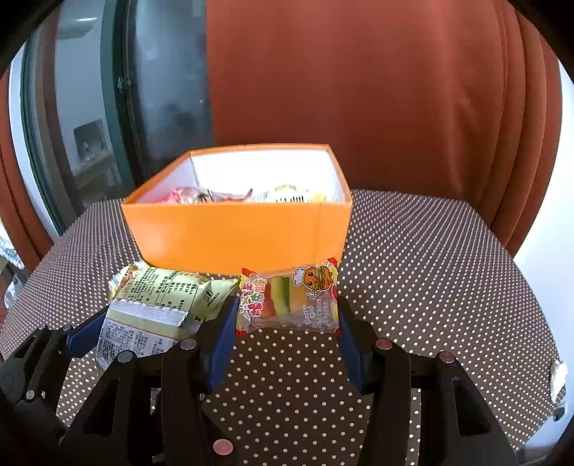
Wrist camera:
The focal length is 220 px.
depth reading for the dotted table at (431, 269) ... 287 mm
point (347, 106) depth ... 360 mm
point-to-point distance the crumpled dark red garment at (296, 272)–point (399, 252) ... no crumpled dark red garment in this image
